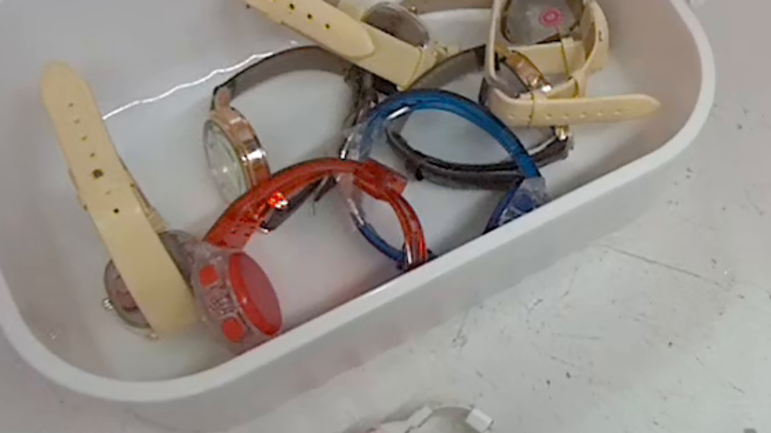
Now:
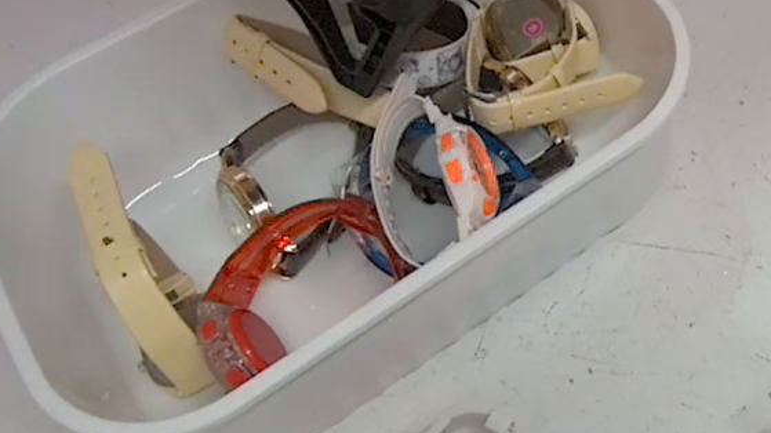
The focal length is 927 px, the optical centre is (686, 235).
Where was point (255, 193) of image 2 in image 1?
[250, 141]
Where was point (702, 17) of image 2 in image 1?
[721, 43]
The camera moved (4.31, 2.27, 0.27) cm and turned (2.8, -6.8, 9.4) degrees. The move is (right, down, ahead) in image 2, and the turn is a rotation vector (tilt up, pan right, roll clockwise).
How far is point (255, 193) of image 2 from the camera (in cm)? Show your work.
Match in image 1: (250, 141)
Lens distortion: small
Corrected for the turn = (250, 141) rotated by (-2.8, 6.8, -9.4) degrees = (373, 250)
Shift in x = 373 - 255 = 118 px
Pixels from centre = 373 - 686 = -313 px
Depth = (focal length * move right - pixels from centre * move ahead) / shift = (927 * 4.31 - (-313) * 0.27) / 118 = (3995.37 - (-84.51)) / 118 = 4079.88 / 118 = 34.6 cm
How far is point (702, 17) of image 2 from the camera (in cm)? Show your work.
Match in image 1: (721, 43)
Lens distortion: small, but non-square pixels can throw off triangulation
Depth by eye: about 43.9 cm
